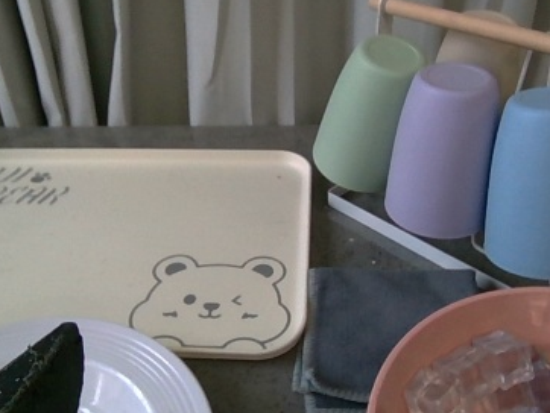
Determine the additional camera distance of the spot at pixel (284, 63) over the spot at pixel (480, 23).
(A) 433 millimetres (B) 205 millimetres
B
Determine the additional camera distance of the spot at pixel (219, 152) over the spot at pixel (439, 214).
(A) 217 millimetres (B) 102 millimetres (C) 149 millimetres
A
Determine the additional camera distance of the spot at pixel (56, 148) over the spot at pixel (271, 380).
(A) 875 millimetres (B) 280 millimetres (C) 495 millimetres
B
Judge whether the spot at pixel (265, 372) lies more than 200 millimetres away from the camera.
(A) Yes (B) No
A
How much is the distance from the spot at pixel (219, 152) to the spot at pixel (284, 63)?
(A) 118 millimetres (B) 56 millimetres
A
